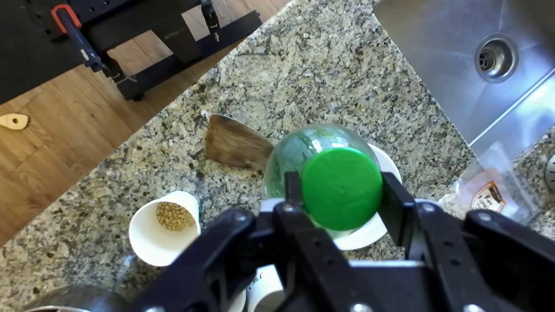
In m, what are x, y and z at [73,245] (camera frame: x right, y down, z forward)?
(-0.328, 0.142, 0.505)

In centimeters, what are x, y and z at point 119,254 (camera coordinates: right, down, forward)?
(-26.0, 15.9, 51.6)

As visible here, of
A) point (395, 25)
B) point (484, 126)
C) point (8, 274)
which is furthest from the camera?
point (484, 126)

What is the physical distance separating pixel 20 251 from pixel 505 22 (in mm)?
1065

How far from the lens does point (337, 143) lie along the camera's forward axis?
0.540 ft

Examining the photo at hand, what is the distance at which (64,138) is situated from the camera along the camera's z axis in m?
1.321

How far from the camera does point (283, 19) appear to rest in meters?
0.507

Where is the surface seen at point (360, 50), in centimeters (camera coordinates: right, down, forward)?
(13.5, -17.7, 53.1)

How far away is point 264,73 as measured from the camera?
20.19 inches

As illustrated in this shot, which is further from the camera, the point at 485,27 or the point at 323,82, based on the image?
the point at 485,27

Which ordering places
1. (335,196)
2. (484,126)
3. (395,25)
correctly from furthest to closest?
(484,126), (395,25), (335,196)

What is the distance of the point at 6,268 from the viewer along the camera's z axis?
1.621 feet

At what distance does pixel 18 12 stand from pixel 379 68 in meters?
0.586

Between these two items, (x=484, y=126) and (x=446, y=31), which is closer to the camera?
(x=446, y=31)

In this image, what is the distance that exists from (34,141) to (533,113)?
1.710 metres

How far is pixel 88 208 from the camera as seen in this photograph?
502 mm

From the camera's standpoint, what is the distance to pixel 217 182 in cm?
52.4

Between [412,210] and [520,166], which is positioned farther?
[520,166]

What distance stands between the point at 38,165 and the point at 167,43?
2.874 feet

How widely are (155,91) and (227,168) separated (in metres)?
0.980

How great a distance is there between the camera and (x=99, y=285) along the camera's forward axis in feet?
1.699

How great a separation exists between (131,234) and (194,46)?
82.5 cm

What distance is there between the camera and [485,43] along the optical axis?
742mm
